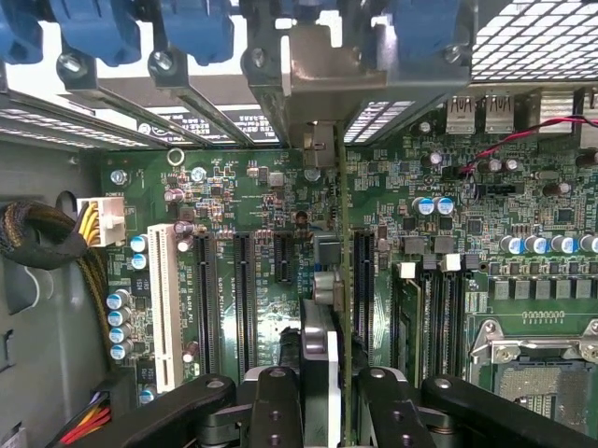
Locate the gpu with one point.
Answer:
[343, 280]

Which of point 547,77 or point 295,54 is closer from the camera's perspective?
point 295,54

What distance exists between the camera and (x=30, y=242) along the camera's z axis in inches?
5.23

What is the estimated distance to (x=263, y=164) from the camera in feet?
0.616

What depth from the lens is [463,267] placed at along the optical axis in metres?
0.173

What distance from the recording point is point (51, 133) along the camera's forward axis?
0.129 meters

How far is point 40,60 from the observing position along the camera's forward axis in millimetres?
77

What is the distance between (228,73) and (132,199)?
0.434 feet

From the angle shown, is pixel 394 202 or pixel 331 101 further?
pixel 394 202

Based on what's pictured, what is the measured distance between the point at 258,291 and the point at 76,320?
0.090 m

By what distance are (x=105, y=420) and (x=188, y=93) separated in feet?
0.549

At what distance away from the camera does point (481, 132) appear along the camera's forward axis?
0.567ft

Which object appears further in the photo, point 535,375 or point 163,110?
point 535,375

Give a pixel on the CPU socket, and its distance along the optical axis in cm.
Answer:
[542,373], 19.3 cm

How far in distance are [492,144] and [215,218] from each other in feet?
0.477

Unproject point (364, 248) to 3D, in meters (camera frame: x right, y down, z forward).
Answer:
(0.033, 0.010, 0.185)

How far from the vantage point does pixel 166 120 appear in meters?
0.124

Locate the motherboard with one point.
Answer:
[244, 280]

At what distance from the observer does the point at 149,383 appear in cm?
19.7

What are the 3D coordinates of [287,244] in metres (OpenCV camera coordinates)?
(-0.006, 0.008, 0.188)
